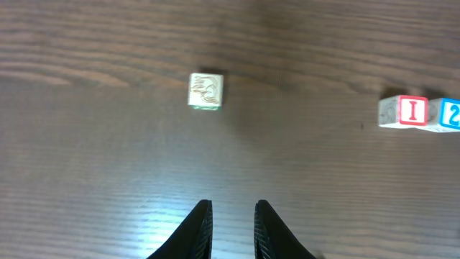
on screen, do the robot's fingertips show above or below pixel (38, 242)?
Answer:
Above
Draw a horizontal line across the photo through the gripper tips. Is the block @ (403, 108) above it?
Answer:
Yes
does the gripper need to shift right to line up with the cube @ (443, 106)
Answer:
Yes
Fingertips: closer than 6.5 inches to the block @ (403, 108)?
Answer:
No
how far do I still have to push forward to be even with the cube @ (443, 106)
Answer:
5.7 inches
